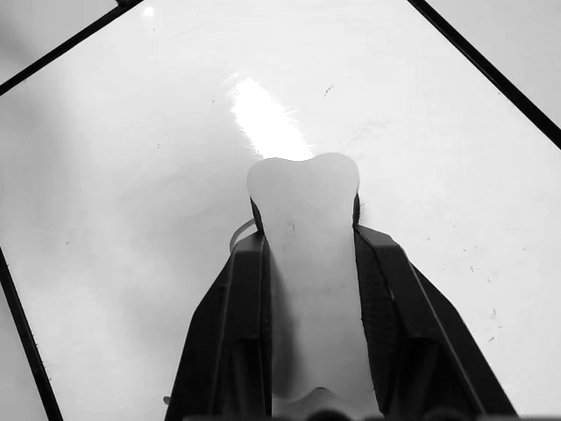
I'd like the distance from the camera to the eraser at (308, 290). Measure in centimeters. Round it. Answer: 9
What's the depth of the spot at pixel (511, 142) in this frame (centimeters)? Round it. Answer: 13
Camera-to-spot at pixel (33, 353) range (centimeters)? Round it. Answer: 13
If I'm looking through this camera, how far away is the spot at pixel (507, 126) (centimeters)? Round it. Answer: 13
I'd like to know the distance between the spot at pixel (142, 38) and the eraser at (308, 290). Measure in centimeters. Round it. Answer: 14
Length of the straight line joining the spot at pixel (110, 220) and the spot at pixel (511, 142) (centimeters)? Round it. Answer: 16
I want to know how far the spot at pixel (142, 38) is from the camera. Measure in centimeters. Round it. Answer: 16
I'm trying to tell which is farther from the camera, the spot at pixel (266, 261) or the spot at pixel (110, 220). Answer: spot at pixel (110, 220)
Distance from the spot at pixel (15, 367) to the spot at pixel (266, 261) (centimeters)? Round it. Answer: 12
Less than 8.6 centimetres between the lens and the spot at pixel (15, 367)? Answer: no
